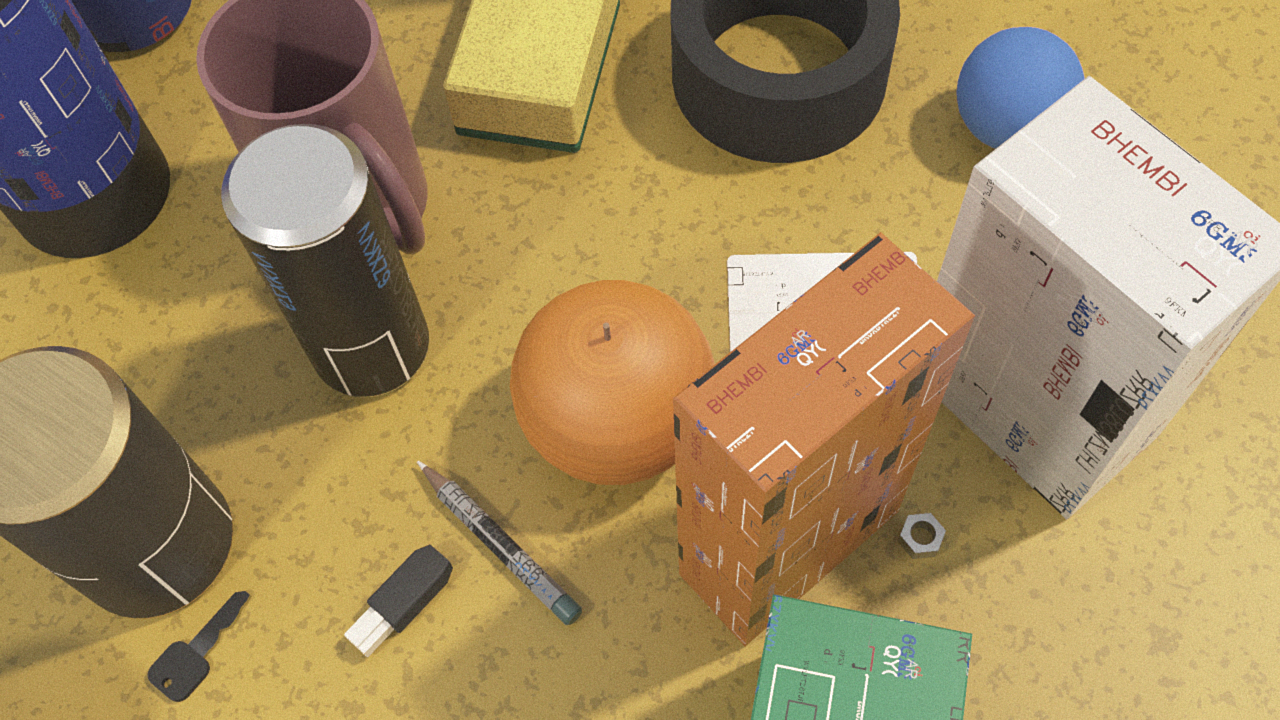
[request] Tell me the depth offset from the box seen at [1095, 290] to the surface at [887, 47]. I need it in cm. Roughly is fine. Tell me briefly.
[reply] About 17 cm.
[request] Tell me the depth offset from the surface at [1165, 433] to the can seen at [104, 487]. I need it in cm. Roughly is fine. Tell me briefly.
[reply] About -12 cm.
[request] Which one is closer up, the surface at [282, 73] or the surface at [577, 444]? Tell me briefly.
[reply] The surface at [577, 444] sits closer.
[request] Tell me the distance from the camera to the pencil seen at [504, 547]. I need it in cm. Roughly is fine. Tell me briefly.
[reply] Roughly 54 cm from the viewpoint.
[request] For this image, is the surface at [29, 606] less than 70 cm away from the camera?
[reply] Yep.
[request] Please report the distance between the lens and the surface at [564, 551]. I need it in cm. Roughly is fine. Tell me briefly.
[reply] Looks like 55 cm.
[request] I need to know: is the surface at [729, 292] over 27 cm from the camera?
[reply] Yep.
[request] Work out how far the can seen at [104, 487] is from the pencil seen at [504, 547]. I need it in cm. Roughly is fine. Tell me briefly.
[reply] Roughly 16 cm in a straight line.
